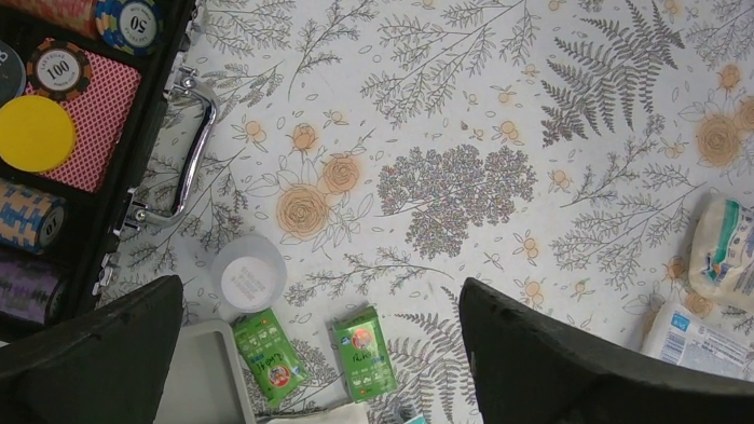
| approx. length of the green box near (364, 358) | 61 mm |
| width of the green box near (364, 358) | 34 mm |
